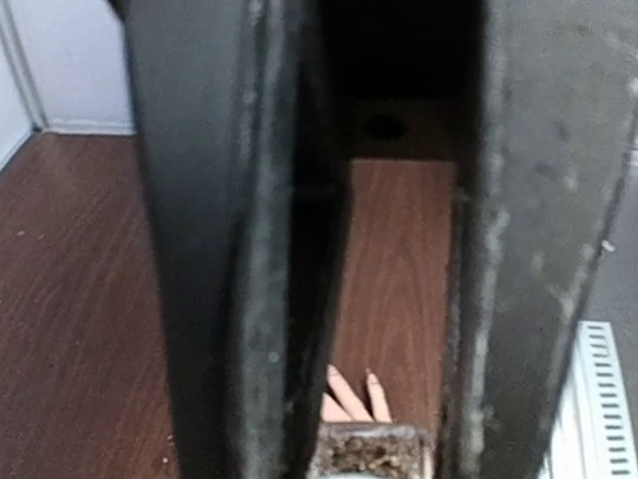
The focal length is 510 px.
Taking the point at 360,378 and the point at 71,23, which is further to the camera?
the point at 71,23

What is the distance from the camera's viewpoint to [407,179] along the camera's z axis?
0.64 metres

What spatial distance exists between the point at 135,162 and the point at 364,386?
0.46 meters

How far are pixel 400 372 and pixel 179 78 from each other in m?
0.44

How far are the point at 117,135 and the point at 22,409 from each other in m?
0.45

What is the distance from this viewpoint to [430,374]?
44.9cm

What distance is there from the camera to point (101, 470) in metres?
0.39

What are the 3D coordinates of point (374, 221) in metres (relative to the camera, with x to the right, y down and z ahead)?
(0.063, -0.021, 0.590)

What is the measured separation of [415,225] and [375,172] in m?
0.11

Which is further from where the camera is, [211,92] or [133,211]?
[133,211]

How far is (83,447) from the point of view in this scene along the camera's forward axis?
1.332 feet

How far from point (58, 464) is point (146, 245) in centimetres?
27.0

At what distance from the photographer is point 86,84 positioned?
2.446 feet

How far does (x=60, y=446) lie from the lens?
16.02 inches

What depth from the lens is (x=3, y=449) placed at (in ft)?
1.31

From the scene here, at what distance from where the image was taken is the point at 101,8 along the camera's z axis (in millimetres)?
651

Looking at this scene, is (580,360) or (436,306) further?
(436,306)

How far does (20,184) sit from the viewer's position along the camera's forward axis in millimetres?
676

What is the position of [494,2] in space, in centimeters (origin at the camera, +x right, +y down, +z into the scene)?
(1.5, -2.0, 3.9)

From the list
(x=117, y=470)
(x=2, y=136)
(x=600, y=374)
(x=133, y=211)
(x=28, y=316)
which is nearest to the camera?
(x=117, y=470)

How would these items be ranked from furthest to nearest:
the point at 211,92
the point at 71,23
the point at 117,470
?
the point at 71,23 > the point at 117,470 > the point at 211,92

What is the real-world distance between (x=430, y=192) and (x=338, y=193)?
21.75 inches

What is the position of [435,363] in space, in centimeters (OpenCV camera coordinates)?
(10.5, 11.4, 45.6)
